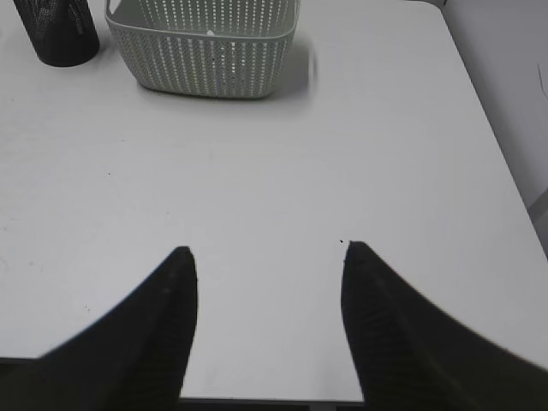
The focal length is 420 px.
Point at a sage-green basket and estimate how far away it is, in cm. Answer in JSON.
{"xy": [210, 64], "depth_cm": 44.0}
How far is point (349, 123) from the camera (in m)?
0.47
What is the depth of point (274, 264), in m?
0.36
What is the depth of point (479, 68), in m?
0.54
